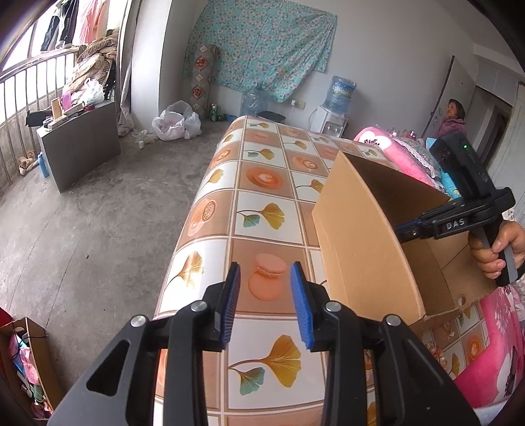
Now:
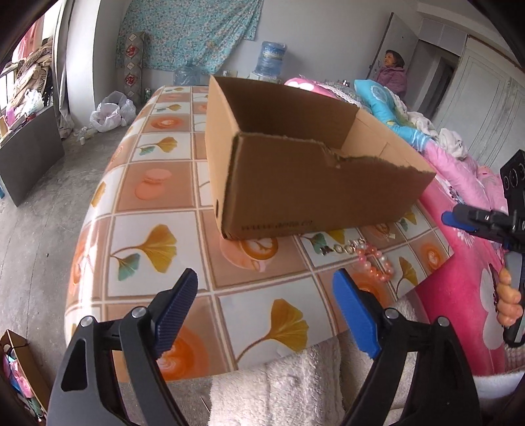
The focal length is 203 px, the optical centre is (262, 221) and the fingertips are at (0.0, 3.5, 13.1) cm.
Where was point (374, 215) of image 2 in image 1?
[444, 315]
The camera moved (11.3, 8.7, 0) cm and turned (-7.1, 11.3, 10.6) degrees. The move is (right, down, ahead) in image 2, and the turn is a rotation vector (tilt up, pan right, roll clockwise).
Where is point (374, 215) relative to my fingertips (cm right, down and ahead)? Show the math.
In image 1: (444, 315)
Lens distortion: too large to triangulate
Depth ≈ 25.8 cm
Right of the camera ≈ 15.9 cm
Down from the camera ≈ -0.9 cm
From the fingertips = (right, down, depth) - fingertips = (15.9, -0.9, 25.8) - (0.0, 3.5, 13.1) = (15.9, -4.4, 12.7) cm
Between the fingers? no
